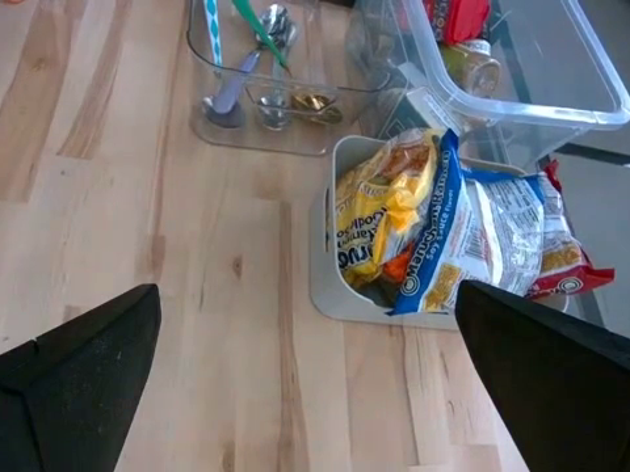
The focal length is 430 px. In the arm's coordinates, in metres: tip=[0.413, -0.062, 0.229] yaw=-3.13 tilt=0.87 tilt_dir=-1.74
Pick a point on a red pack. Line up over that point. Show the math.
Red pack: pixel (567, 275)
Where the gripper would land: (225, 406)
Gap right in the image ≈ 0.241 m
Gap up in the image ≈ 0.086 m
Image right, in the arm's axes = (cos(yaw), sin(yaw)) = (cos(-3.13), sin(-3.13)) = (-1.000, -0.012)
Image up, in the arm's axes = (-sin(yaw), cos(yaw)) = (0.012, -1.000)
Move = gap right * image right + gap up * image up = 0.241 * (-1.000, -0.012) + 0.086 * (0.012, -1.000) = (-0.240, -0.089) m
Goal = tip + move = (0.413, -0.062) + (-0.240, -0.089) = (0.173, -0.151) m
Length of the move = sqrt((-0.240)^2 + (-0.089)^2) = 0.256 m
Lined up before moving (within 0.02 m)? 0.256 >= 0.02, so no
